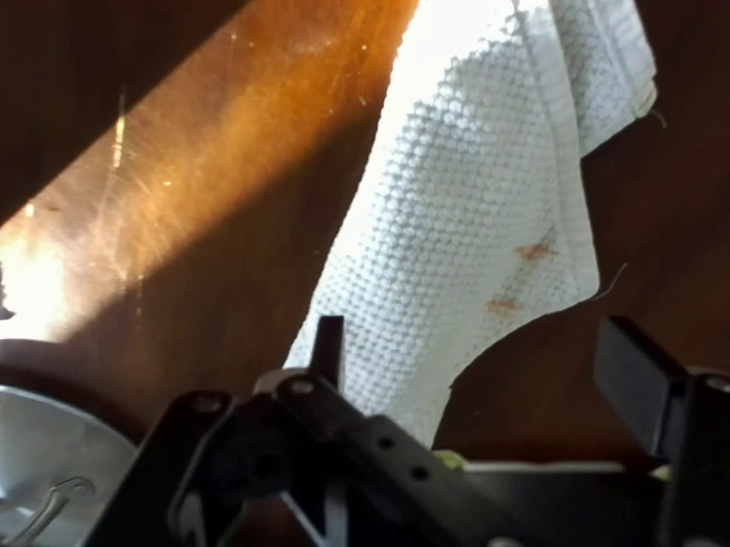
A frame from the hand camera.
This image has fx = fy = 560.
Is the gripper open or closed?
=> The gripper is open.
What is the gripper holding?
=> The gripper isn't holding anything.
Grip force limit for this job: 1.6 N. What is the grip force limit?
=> The grip force limit is 1.6 N.
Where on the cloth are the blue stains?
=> The stains are reddish-brown, near its right edge.
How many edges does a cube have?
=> Twelve edges
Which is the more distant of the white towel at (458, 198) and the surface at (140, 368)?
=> the surface at (140, 368)
